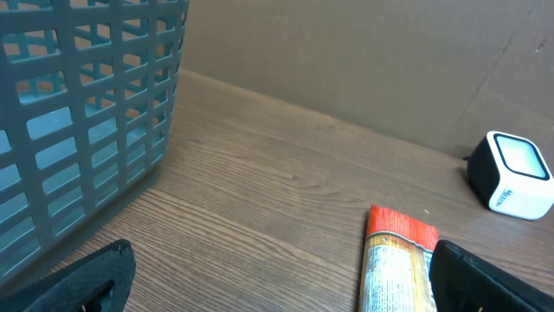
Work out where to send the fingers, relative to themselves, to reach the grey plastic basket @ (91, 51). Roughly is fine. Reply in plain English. Head 11 cm to the left, 5 cm up and 11 cm forward.
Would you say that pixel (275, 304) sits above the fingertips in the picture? No.
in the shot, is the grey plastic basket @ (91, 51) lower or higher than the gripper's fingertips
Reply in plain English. In the shot, the grey plastic basket @ (91, 51) appears higher than the gripper's fingertips.
